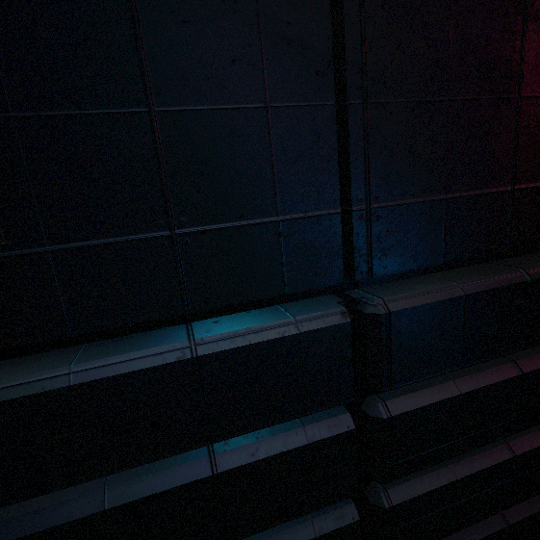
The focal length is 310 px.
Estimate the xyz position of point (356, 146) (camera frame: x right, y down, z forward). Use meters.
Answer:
(0.64, -0.92, 2.35)

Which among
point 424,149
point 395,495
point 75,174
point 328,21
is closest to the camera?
point 75,174

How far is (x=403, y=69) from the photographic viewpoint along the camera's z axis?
2.36 metres

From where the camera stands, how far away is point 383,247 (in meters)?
2.58

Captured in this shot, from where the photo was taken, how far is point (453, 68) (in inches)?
98.3

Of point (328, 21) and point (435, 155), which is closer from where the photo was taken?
point (328, 21)

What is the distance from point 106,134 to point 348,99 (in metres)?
1.66

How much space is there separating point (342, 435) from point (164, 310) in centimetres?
175

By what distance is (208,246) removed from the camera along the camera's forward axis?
6.97 feet

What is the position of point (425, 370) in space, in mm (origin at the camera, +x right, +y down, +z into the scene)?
(1324, 855, 2670)

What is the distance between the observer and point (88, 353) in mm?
2002

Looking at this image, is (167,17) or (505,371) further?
(505,371)

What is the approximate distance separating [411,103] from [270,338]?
2.07m

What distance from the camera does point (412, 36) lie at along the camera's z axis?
7.68ft

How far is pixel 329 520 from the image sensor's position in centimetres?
270

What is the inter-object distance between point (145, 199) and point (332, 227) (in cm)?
136

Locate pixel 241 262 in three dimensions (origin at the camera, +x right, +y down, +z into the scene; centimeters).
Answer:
(-21, -5, 222)

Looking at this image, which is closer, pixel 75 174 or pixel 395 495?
pixel 75 174

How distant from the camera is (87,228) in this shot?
1871 mm

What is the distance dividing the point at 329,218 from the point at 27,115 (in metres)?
2.00

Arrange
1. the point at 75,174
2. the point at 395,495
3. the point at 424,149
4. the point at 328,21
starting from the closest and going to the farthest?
the point at 75,174
the point at 328,21
the point at 424,149
the point at 395,495

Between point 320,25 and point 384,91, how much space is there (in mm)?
644

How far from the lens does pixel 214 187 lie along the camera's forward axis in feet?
6.80
